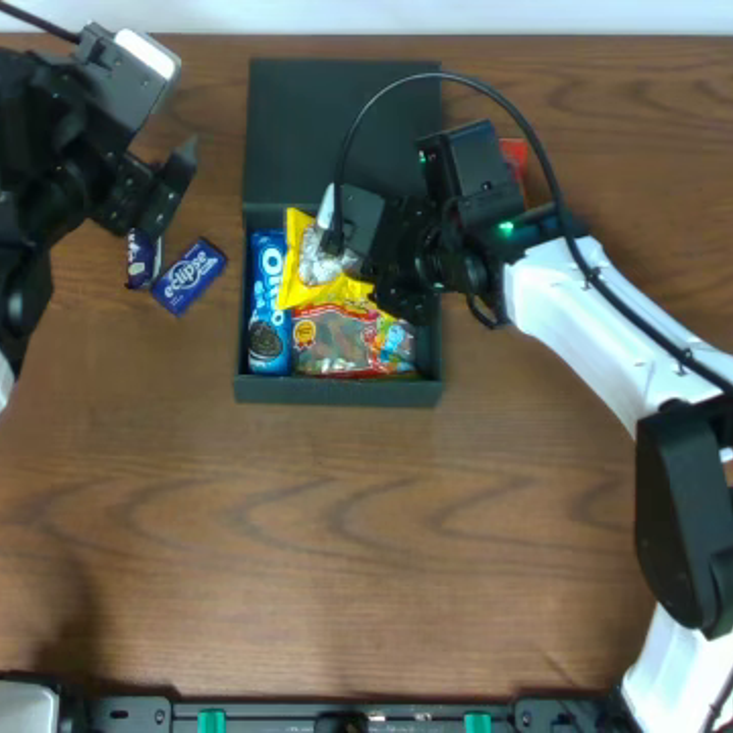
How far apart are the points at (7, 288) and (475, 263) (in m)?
0.318
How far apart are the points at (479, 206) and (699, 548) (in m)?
0.311
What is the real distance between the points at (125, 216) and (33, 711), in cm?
34.8
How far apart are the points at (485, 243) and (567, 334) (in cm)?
9.4
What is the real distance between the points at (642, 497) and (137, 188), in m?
0.368
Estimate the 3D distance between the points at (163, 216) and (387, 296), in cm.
22.1
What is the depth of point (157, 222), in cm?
65.6
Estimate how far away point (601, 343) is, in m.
0.542
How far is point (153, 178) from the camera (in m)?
0.608
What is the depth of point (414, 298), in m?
0.804
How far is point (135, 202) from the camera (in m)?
0.626
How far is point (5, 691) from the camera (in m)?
0.648
